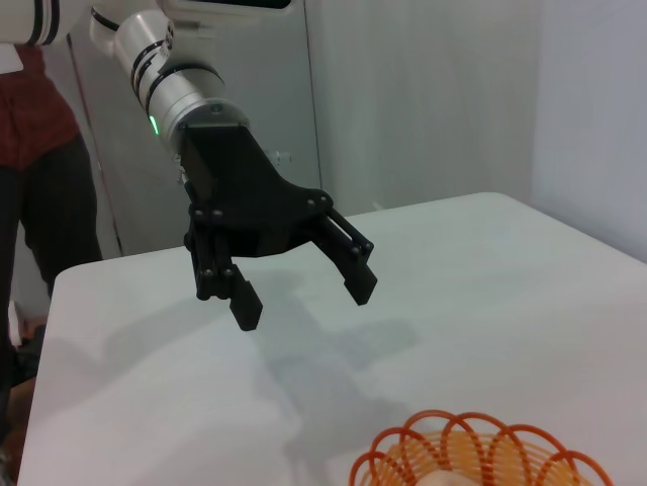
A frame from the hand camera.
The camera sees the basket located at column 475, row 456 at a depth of 356 mm.
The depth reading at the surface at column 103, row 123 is 1563 mm.
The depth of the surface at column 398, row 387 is 490 mm.
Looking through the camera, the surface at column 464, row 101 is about 980 mm away.
